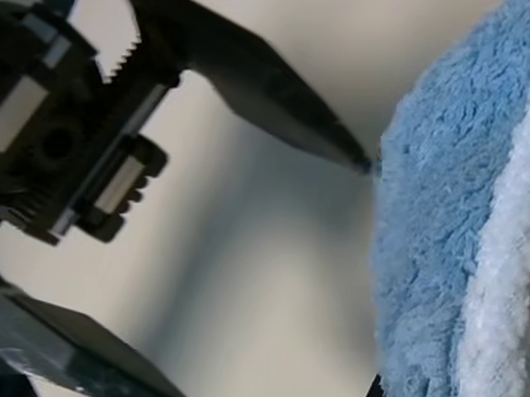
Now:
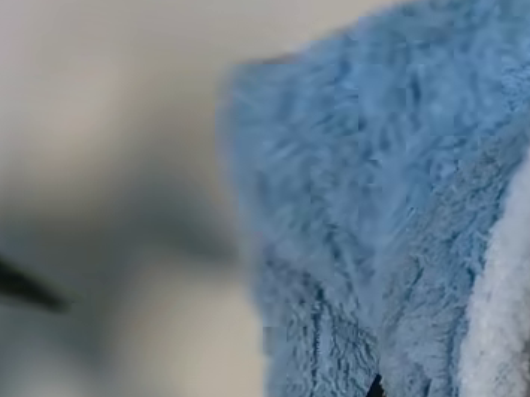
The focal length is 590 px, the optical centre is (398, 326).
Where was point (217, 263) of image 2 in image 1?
hidden
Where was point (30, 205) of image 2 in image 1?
[302, 72]
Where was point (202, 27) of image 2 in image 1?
out of view
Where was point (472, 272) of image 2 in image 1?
moved
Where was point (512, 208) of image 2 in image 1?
moved
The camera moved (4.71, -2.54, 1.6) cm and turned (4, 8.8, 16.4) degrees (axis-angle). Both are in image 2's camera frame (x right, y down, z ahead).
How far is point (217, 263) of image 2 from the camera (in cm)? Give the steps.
In image 1: hidden, so can't triangulate
Depth ≈ 19.9 cm
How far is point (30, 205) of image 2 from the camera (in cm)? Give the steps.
In image 1: (302, 72)
Lens distortion: small
Without the rotation = (302, 72) rotated by (-4, -8.8, -16.4) degrees = (146, 159)
Shift in x = 146 - 30 = 116 px
Pixels from centre = 146 - 398 = -252 px
Depth = (focal length × move right - pixels from centre × move ahead) / shift = (590 × 4.71 - (-252) × 1.6) / 116 = (2778.9 - (-403.2)) / 116 = 3182.1 / 116 = 27.4 cm
